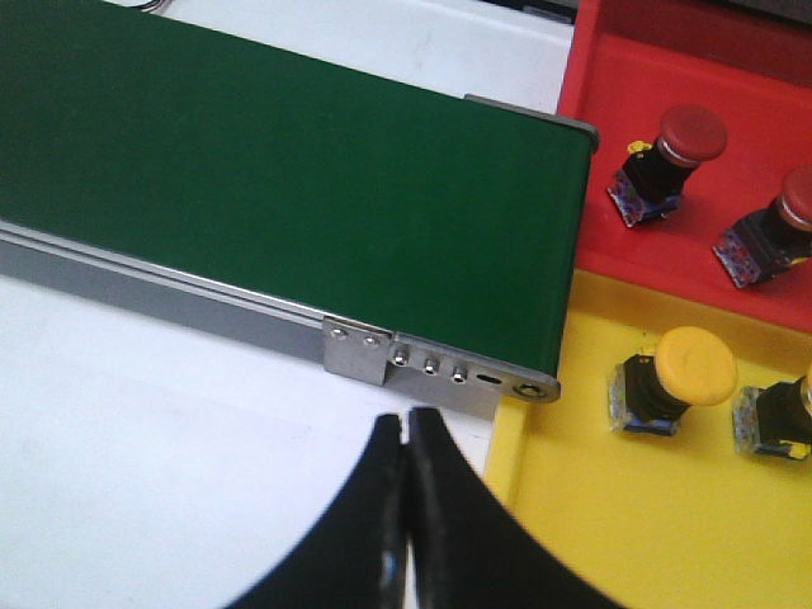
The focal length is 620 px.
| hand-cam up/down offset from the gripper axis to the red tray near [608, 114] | Up: 31 millimetres. |
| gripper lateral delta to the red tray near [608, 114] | Right: 142 millimetres. |
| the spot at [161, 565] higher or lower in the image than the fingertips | Lower. |
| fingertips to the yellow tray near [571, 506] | 236 millimetres. |
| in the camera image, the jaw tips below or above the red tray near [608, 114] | Below. |
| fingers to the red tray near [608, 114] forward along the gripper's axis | 368 millimetres. |
